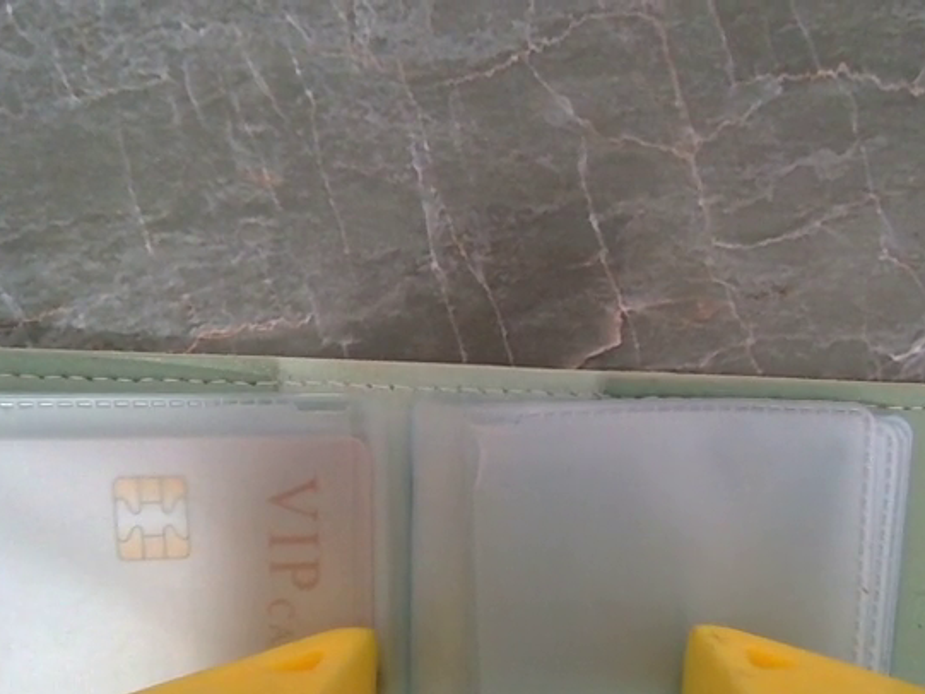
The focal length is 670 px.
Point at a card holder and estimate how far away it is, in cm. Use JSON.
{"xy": [583, 530], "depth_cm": 8.6}
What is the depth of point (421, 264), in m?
0.09
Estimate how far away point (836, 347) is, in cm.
9.2
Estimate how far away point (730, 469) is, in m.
0.09
